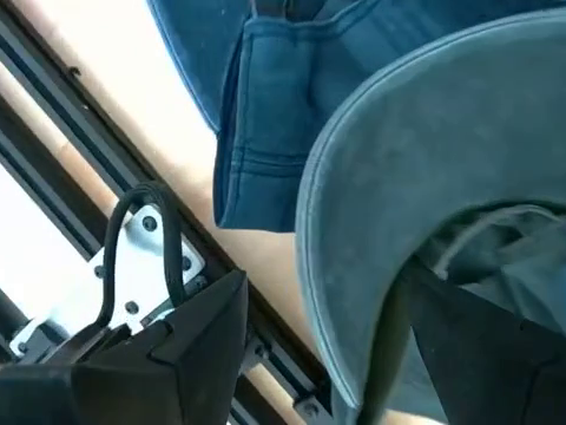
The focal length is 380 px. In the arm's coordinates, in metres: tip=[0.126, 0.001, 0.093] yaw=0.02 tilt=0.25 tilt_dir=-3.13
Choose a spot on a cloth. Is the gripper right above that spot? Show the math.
Cloth: at (291, 57)
Spot straight below the gripper: (340, 241)
Gap right in the picture: about -0.031 m
Gap up in the picture: about 0.065 m
Picture right, in the arm's axes = (cos(yaw), sin(yaw)) = (cos(0.02), sin(0.02)) = (1.000, 0.020)
Picture up, in the arm's axes = (-sin(yaw), cos(yaw)) = (-0.020, 1.000)
Move = gap right * picture right + gap up * picture up = -0.031 * (1.000, 0.020) + 0.065 * (-0.020, 1.000) = (-0.032, 0.064) m
New position = tip + move = (0.126, 0.001) + (-0.032, 0.064) = (0.094, 0.065) m
Length of the move = sqrt((-0.032)^2 + 0.064^2) = 0.072 m
Lined up (within 0.02 m)? 0.072 >= 0.02, so no
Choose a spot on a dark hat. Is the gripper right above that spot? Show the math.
Dark hat: at (512, 117)
Spot straight below the gripper: (340, 241)
Gap right in the picture: about 0.059 m
Gap up in the picture: about 0.042 m
Picture right, in the arm's axes = (cos(yaw), sin(yaw)) = (cos(0.02), sin(0.02)) = (1.000, 0.020)
Picture up, in the arm's axes = (-sin(yaw), cos(yaw)) = (-0.020, 1.000)
Move = gap right * picture right + gap up * picture up = 0.059 * (1.000, 0.020) + 0.042 * (-0.020, 1.000) = (0.058, 0.043) m
New position = tip + move = (0.126, 0.001) + (0.058, 0.043) = (0.184, 0.044) m
Length of the move = sqrt(0.058^2 + 0.043^2) = 0.072 m
Lined up (within 0.02 m)? 0.072 >= 0.02, so no
